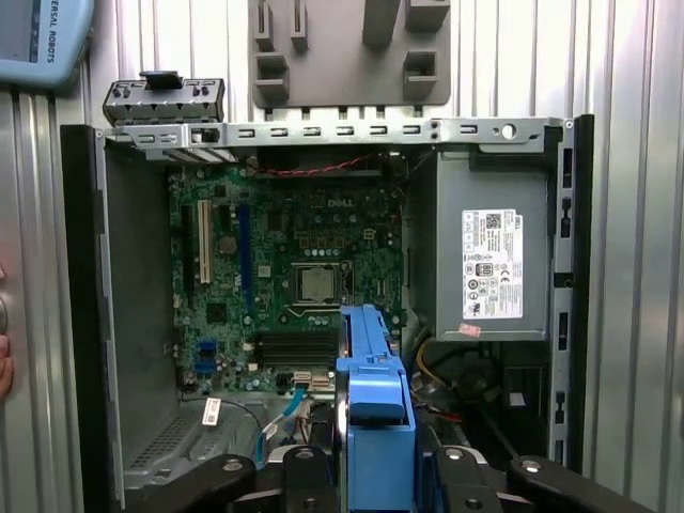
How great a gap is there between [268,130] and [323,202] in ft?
0.54

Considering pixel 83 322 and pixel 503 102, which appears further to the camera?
pixel 503 102

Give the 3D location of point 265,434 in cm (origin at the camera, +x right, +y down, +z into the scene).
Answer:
(-7.4, 16.8, 40.9)

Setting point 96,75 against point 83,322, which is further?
point 96,75

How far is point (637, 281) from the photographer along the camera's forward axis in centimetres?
45.2

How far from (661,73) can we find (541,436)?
39.1 centimetres

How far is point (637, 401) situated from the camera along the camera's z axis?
46.3cm

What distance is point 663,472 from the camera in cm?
46.9

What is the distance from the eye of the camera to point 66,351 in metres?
0.48

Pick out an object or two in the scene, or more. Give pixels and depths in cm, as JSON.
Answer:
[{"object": "grey power supply", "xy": [485, 266], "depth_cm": 29.9}, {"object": "blue carrier", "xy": [373, 386], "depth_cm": 13.6}, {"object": "green motherboard", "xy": [289, 266], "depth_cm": 44.6}]

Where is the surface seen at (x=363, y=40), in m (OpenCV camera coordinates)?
(0.023, -0.229, 0.434)

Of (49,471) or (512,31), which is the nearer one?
(512,31)

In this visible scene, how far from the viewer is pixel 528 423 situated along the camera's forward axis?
373mm

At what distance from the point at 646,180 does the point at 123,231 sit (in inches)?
20.14

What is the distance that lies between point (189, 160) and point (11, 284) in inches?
10.57

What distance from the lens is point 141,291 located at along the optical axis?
1.237 ft

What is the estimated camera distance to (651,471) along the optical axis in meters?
0.47

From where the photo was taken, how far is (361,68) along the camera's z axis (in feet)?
1.45
